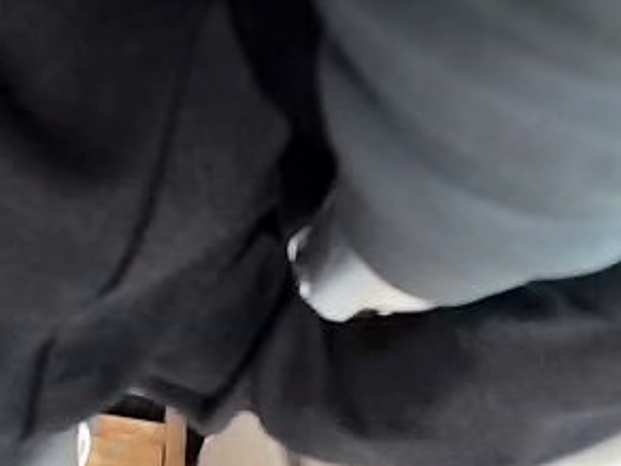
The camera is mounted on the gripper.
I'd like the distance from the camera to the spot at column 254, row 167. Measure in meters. 0.084 meters
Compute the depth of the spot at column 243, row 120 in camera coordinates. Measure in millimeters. 83 millimeters
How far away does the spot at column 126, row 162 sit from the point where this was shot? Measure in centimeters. 8.2 centimeters
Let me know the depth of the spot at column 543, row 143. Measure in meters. 0.068 meters
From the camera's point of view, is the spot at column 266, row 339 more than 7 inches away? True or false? False
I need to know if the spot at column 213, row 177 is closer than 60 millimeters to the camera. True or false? False
